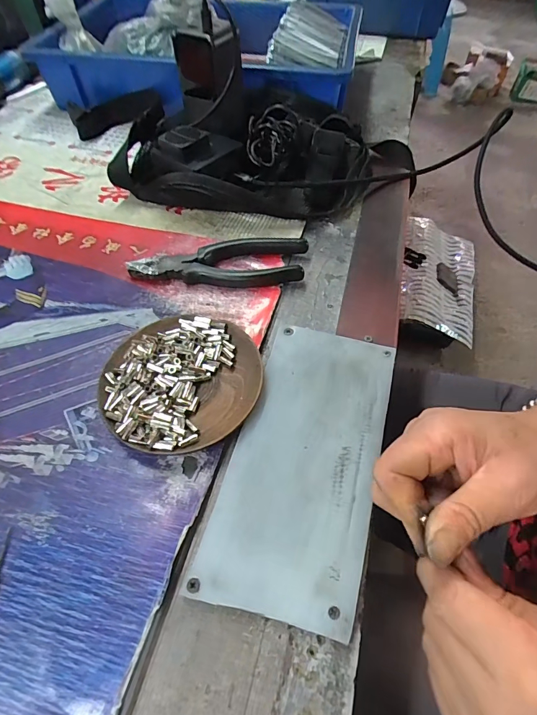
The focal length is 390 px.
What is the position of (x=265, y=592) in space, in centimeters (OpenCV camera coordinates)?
(-0.2, 12.9, 21.4)

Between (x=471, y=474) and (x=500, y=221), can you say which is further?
(x=500, y=221)

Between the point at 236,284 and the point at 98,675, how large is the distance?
284 mm

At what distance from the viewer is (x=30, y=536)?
23.9 centimetres

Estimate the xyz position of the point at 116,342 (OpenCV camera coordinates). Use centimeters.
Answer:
(-12.6, -1.2, 32.1)

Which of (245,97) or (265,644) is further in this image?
(245,97)

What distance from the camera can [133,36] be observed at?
0.51m

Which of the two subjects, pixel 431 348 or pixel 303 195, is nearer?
pixel 303 195

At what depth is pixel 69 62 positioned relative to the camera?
498mm

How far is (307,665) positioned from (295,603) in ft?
0.09

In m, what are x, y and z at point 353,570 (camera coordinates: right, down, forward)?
(0.048, 0.120, 0.220)

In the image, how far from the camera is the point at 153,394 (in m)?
0.27

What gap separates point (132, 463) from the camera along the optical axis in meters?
0.27

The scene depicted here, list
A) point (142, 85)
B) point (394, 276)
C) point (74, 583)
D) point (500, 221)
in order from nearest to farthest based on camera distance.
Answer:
1. point (74, 583)
2. point (394, 276)
3. point (142, 85)
4. point (500, 221)

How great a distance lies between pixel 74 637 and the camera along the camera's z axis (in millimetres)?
209

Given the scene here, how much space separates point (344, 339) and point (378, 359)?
0.03m

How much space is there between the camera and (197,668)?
0.20 meters

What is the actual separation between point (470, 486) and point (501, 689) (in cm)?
8.1

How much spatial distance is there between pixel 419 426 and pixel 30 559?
0.24 m

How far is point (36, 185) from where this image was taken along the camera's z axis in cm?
45.2

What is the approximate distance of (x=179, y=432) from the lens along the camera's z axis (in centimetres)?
26.1

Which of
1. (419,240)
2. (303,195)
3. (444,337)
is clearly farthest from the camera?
(419,240)

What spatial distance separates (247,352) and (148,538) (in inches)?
5.61
